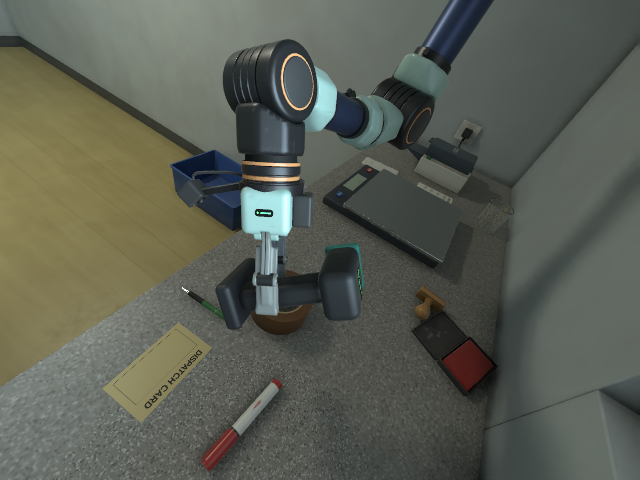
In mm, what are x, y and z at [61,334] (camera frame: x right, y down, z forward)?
(-1136, 415, 1220)

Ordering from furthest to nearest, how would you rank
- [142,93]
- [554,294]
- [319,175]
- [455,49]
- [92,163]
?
1. [142,93]
2. [92,163]
3. [319,175]
4. [554,294]
5. [455,49]

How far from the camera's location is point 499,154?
124.4 centimetres

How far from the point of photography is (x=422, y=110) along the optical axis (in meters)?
0.46

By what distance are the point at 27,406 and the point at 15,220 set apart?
181.3 cm

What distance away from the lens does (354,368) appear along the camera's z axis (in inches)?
19.64

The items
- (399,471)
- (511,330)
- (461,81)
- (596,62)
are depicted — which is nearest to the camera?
(399,471)

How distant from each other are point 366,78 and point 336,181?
2.525 feet

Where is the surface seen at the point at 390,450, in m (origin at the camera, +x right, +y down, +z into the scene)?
(0.107, 0.321, 0.423)

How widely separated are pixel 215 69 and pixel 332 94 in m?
1.94

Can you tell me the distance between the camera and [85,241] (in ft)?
5.14

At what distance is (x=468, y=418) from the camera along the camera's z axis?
1.597 feet

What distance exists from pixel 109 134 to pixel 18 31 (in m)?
2.06

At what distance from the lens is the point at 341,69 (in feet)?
4.65

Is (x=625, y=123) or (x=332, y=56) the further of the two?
(x=332, y=56)

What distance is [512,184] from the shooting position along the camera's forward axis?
1275 mm

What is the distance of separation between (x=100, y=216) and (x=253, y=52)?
6.408ft

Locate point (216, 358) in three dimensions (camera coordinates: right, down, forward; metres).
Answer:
(-0.169, 0.194, 0.454)

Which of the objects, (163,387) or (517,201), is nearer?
(163,387)

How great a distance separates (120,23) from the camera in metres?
2.09

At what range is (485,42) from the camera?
1.08 m

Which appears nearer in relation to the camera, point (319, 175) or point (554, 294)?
point (554, 294)

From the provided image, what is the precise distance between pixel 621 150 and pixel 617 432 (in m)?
0.61
